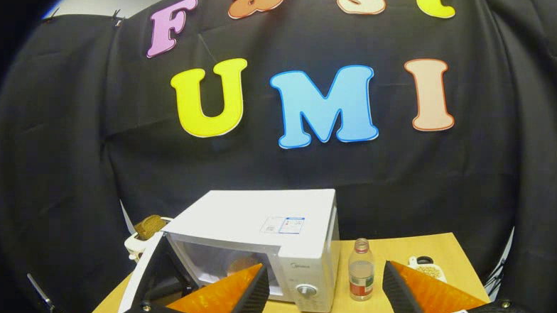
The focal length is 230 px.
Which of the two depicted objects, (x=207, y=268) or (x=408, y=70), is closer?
(x=207, y=268)

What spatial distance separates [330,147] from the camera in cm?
77.1

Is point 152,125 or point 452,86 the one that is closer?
point 452,86

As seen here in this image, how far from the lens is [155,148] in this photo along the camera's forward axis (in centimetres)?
92.4

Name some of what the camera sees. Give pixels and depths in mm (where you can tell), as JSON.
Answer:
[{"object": "food", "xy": [237, 265]}, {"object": "microwave", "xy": [266, 236], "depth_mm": 426}]

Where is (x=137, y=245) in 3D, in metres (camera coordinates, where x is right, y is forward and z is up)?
(-0.487, 0.596, -0.308)

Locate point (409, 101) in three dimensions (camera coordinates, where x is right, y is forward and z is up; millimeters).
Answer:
(437, 667, 227)

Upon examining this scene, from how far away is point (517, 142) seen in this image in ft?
1.665

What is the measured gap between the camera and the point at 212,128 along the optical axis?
84.6 cm

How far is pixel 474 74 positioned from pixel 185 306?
0.995 meters

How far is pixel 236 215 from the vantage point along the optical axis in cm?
53.5

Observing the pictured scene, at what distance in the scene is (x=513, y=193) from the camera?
53.6 cm

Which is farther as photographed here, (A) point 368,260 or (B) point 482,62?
(B) point 482,62

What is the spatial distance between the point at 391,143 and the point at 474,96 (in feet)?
1.324

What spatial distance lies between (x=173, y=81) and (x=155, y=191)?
1.815 feet

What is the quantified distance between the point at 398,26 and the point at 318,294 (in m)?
0.963

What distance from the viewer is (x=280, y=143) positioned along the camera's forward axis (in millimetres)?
807

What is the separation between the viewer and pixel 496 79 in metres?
0.505
